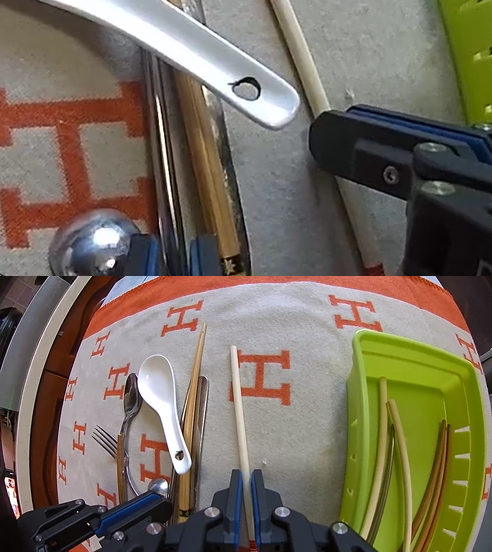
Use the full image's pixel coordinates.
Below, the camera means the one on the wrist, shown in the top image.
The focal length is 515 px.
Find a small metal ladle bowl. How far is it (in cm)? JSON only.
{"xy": [93, 253], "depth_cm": 13.5}
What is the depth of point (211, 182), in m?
0.14
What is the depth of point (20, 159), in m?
0.14
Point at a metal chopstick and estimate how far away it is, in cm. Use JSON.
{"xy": [164, 170], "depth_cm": 14.4}
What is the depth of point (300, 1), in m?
0.17
